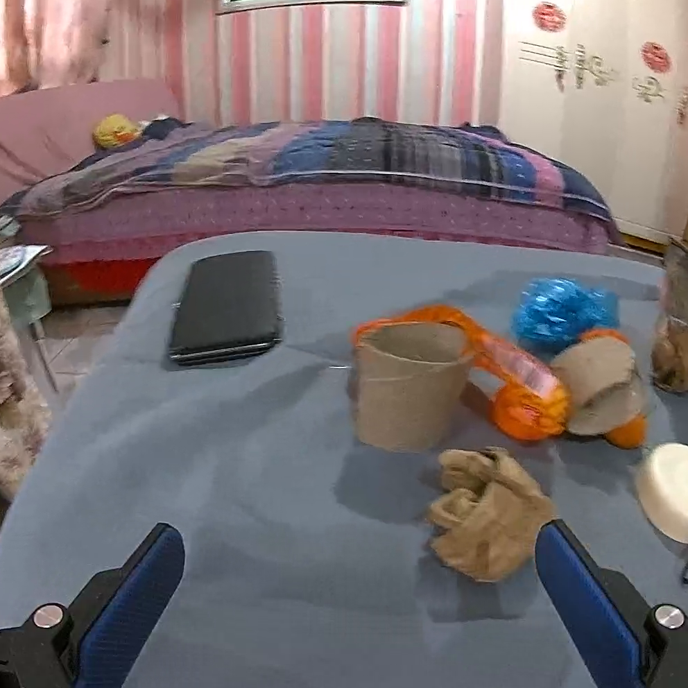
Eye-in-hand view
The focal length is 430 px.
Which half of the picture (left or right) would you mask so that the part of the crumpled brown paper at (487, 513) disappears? right
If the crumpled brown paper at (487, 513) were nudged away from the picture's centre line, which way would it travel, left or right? right
